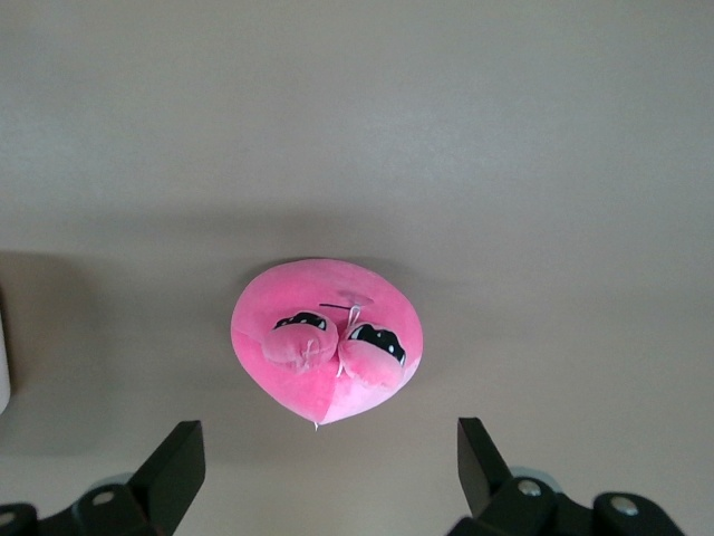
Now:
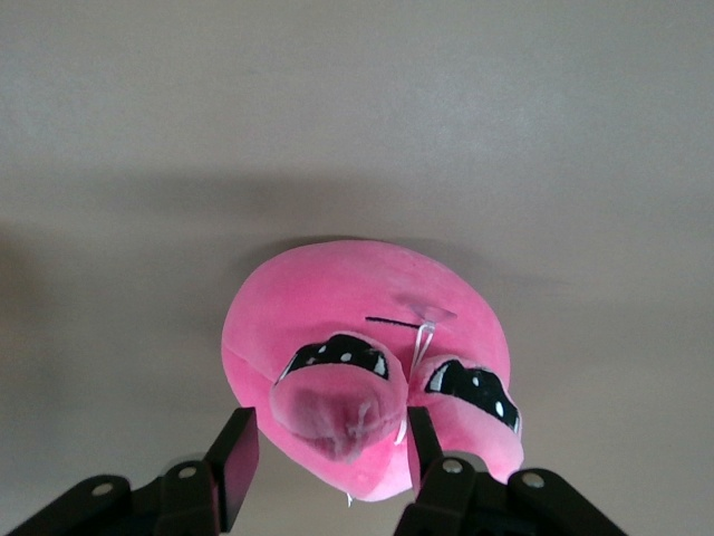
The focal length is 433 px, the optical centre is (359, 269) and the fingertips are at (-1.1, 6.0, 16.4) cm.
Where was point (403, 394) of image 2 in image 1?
[333, 339]
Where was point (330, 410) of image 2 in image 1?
[293, 345]
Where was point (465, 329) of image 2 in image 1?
[384, 311]
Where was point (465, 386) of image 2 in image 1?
[371, 337]
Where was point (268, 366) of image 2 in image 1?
[261, 335]
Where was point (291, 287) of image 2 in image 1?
[274, 288]
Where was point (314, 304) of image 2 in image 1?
[288, 297]
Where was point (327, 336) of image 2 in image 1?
[295, 313]
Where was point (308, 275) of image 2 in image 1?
[286, 280]
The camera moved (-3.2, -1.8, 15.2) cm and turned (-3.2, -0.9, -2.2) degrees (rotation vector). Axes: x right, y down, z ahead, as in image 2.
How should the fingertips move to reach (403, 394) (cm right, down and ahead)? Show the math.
In image 1: (333, 339)
Lens distortion: small
Corrected for the turn = (333, 339) rotated by (3.2, 0.9, 2.2) degrees = (338, 313)
Shift in y = 313 - 394 = -81 px
Pixels from centre = 313 - 269 = 44 px
Depth = (focal length · move down - pixels from centre · move ahead) / shift = (433 · (-1.8) - 44 · 15.2) / (-81) = (-779.4 - 668.8) / (-81) = -1448.2 / (-81) = 17.9 cm
Right of the camera = (x - centre x) · depth / focal length = (403 - 359) · 17.9 / 433 = 1.8 cm
Down from the camera = (y - centre y) · depth / focal length = (394 - 269) · 17.9 / 433 = 5.2 cm
From the fingertips = (right, down, depth) - fingertips = (1.8, 5.2, 17.9) - (-1.1, 6.0, 16.4) = (2.9, -0.8, 1.5) cm
Would closing now pinch that exact spot? no
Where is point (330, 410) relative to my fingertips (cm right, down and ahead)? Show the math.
In image 1: (293, 345)
Lens distortion: small
Corrected for the turn = (293, 345) rotated by (3.2, 0.9, 2.2) degrees = (298, 318)
Shift in y = 318 - 410 = -92 px
Pixels from centre = 318 - 269 = 49 px
Depth = (focal length · move down - pixels from centre · move ahead) / shift = (433 · (-1.8) - 49 · 15.2) / (-92) = (-779.4 - 744.8) / (-92) = -1524.2 / (-92) = 16.6 cm
Right of the camera = (x - centre x) · depth / focal length = (330 - 359) · 16.6 / 433 = -1.1 cm
Down from the camera = (y - centre y) · depth / focal length = (410 - 269) · 16.6 / 433 = 5.4 cm
From the fingertips = (right, down, depth) - fingertips = (-1.1, 5.4, 16.6) - (-1.1, 6.0, 16.4) = (0.0, -0.6, 0.2) cm
Would closing now pinch that exact spot? yes
